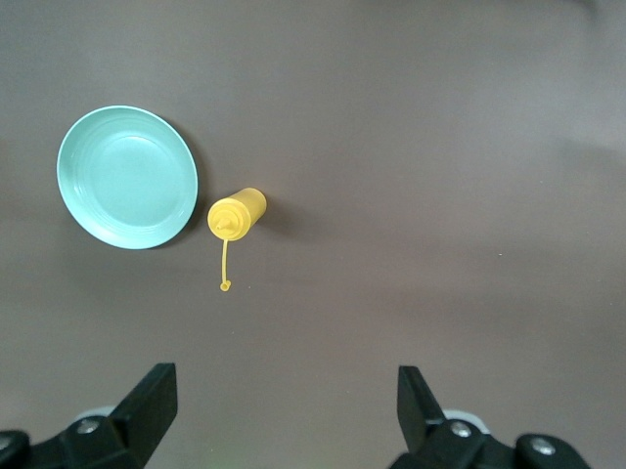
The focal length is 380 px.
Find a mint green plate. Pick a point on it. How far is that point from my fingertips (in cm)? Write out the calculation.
Where the fingertips would meet: pixel (290, 373), depth ~ 16.4 cm
Mint green plate: pixel (127, 176), depth ~ 54.4 cm
Ahead = object depth - fingertip depth = 54.4 - 16.4 = 38.0 cm
Right of the fingertips ~ -26.1 cm
Down from the fingertips ~ -14.6 cm
Distance = sqrt(ahead**2 + right**2 + down**2) = sqrt(38.0**2 + (-26.1)**2 + (-14.6)**2) = 48.4 cm
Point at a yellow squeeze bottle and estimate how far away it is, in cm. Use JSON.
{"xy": [231, 217], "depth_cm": 40.4}
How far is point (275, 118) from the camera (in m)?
0.525
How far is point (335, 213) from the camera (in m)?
0.552
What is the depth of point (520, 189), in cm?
53.8
